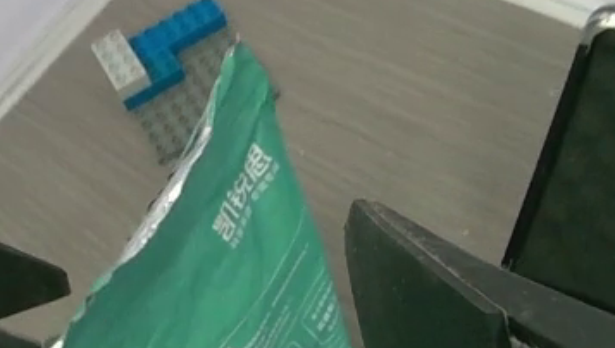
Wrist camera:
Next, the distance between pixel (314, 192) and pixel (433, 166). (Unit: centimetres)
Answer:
9.9 cm
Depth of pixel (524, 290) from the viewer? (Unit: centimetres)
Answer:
10.5 cm
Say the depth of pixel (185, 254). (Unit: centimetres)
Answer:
28.1 cm
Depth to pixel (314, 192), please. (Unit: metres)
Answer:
0.646 m
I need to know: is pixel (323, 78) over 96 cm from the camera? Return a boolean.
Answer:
False
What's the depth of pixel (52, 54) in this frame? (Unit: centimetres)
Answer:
75.2 cm
